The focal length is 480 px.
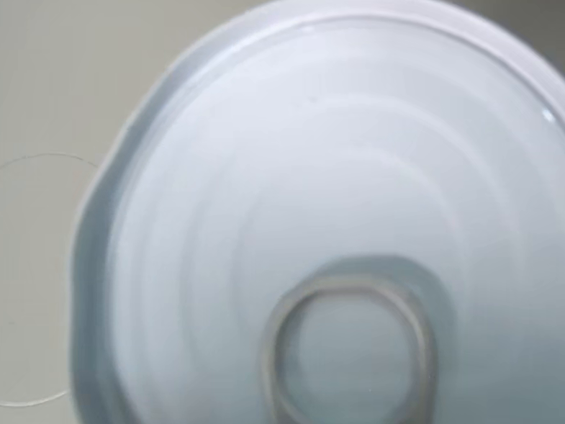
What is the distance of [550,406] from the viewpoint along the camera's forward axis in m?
0.072

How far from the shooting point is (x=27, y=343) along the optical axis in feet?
0.484

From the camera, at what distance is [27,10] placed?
15.6cm

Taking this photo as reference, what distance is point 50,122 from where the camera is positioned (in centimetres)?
15.1

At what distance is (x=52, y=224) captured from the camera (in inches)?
5.84

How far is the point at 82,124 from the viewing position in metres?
0.148

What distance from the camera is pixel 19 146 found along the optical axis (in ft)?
0.501

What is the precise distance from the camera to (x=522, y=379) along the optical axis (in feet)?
0.245

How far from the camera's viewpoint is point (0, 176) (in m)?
0.153
